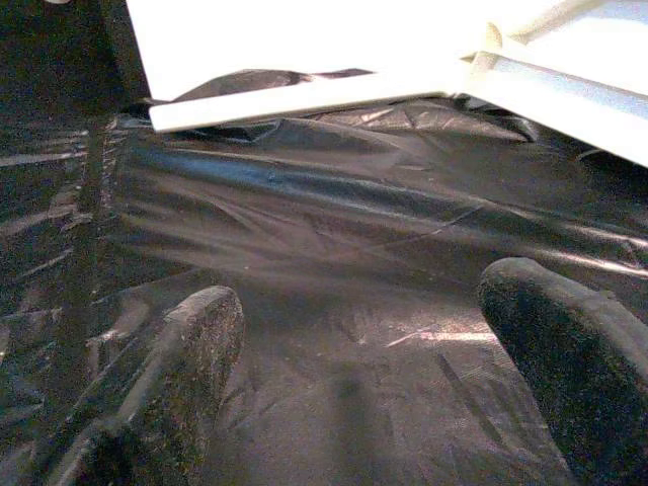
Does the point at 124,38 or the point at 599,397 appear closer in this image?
the point at 599,397

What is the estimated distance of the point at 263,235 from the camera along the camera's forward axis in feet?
0.969

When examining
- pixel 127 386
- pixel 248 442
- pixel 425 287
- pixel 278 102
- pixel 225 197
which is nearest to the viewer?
pixel 127 386

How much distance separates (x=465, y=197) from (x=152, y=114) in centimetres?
31.8

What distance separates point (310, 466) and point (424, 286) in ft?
0.415

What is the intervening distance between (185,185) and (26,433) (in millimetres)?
212

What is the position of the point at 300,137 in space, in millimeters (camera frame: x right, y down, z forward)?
(-29, -106, 415)

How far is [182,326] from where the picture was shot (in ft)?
0.244

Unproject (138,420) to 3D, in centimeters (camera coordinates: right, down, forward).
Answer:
(-2.7, 2.5, 5.8)

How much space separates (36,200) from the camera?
1.069 ft

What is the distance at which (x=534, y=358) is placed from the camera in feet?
0.272

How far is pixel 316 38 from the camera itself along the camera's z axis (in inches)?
22.67

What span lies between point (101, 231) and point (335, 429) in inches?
8.76

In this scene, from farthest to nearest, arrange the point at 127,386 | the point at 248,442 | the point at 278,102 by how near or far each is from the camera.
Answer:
the point at 278,102
the point at 248,442
the point at 127,386

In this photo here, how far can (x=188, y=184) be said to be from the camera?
0.347 metres

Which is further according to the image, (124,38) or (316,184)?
(124,38)

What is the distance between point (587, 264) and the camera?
0.270 m

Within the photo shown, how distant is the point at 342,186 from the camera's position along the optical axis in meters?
0.345

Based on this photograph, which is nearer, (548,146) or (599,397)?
(599,397)

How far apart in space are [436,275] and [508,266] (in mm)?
173

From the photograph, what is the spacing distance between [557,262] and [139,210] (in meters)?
0.305

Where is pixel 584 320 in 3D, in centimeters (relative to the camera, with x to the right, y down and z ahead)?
(4.4, 1.3, 7.0)

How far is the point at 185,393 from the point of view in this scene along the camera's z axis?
69 mm
